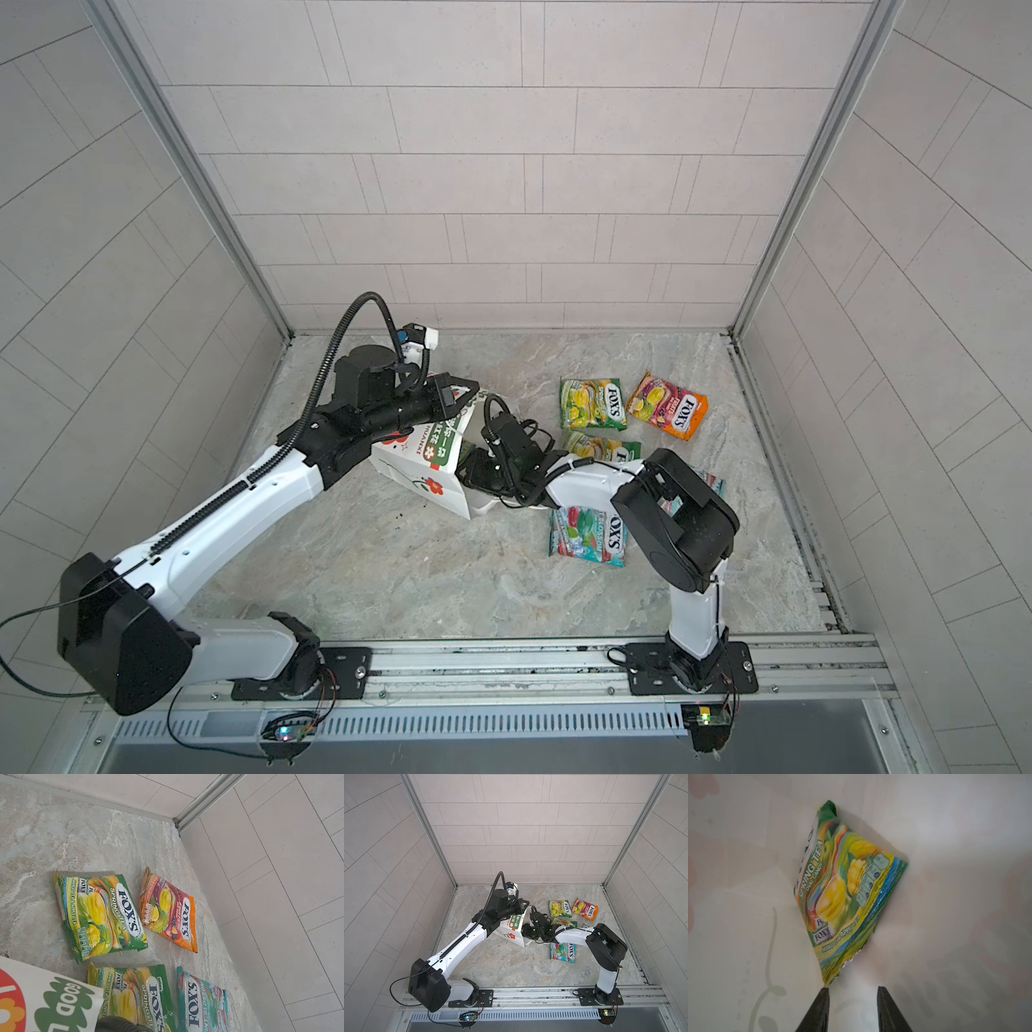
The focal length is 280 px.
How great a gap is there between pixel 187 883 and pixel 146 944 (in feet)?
0.856

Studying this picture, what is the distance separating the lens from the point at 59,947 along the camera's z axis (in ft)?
1.306

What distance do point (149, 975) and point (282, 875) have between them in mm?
427

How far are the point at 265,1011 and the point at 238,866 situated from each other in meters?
0.369

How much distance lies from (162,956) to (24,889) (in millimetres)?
270

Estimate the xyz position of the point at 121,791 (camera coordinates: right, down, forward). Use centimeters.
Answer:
(-12.2, -23.9, 65.4)

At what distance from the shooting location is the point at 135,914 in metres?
0.505

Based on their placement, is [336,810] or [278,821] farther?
[278,821]

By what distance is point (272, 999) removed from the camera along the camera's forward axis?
74.0 cm

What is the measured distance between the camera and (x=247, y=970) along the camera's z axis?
0.777m

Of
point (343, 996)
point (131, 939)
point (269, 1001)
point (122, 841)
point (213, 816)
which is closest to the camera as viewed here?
point (131, 939)

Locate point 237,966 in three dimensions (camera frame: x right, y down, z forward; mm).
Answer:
(180, 168, 792)

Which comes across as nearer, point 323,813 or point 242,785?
point 323,813

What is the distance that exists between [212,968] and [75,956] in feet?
1.130

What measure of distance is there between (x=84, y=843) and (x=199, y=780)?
14.90 inches

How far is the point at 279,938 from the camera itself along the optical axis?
72.3 centimetres

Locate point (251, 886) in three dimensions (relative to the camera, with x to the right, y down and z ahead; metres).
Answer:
(0.207, -0.038, 0.757)

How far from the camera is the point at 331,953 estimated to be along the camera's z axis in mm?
656

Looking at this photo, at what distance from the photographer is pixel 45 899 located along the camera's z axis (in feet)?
1.364

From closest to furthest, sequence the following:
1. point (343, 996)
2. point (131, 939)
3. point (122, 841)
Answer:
1. point (131, 939)
2. point (122, 841)
3. point (343, 996)

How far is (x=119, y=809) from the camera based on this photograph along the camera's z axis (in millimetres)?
646

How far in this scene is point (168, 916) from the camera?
0.555 meters
